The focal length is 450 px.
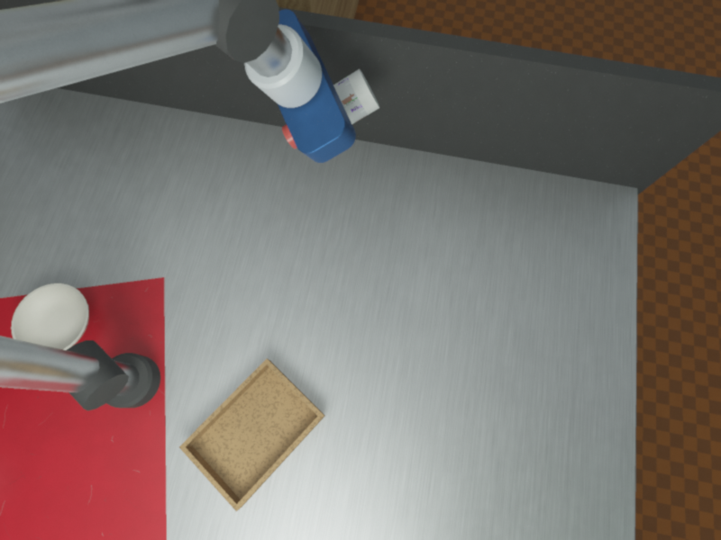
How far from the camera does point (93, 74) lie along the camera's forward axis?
271mm

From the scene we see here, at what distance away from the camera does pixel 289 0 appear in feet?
3.52

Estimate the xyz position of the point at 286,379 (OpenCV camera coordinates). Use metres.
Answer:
(-0.098, 0.144, 0.596)

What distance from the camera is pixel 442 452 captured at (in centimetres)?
59.7

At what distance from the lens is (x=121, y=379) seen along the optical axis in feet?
1.69

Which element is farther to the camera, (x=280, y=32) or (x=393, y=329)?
(x=393, y=329)

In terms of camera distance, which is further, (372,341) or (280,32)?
(372,341)

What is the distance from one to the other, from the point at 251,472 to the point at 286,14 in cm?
54.0

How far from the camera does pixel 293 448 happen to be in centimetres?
57.0

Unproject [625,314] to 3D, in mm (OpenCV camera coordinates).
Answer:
(383, 64, 656)

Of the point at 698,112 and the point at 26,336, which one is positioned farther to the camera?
the point at 26,336

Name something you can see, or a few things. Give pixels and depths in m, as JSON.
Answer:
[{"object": "bowl", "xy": [51, 317], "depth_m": 0.642}, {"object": "tray", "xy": [251, 434], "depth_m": 0.598}]

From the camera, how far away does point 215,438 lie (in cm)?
59.6

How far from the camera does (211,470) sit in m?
0.58

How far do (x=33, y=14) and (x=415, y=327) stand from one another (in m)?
0.53

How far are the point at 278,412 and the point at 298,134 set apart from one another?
36.4 cm

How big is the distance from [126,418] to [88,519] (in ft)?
0.41

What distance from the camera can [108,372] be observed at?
0.50 metres
